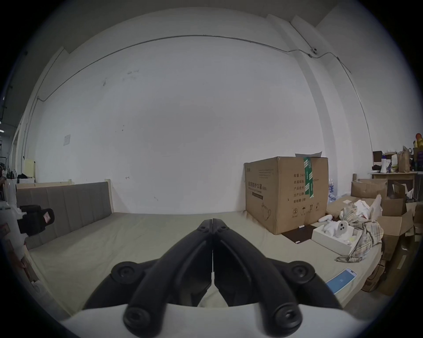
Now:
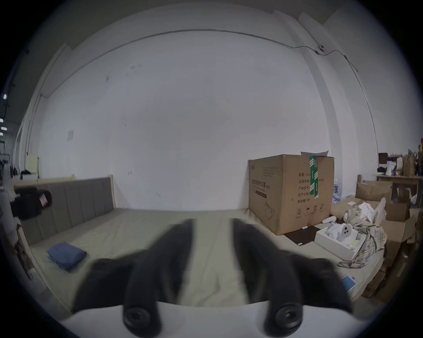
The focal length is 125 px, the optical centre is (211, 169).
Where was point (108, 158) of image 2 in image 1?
[106, 162]
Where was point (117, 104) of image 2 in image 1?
[114, 109]
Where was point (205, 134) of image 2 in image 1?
[202, 138]
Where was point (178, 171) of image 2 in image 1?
[175, 175]
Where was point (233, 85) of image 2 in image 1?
[228, 90]
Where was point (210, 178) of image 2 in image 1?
[207, 181]
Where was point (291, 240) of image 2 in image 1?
[288, 239]
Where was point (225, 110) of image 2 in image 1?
[221, 114]
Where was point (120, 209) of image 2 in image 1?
[118, 213]
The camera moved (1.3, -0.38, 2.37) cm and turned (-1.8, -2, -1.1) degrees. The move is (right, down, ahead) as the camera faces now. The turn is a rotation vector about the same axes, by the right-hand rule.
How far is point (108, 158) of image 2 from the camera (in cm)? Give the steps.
Match in image 1: (106, 162)
Lens distortion: too large to triangulate
Depth ≈ 114.7 cm
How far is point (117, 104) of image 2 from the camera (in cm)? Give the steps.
Match in image 1: (114, 109)
Lens distortion: too large to triangulate
Depth ≈ 114.3 cm
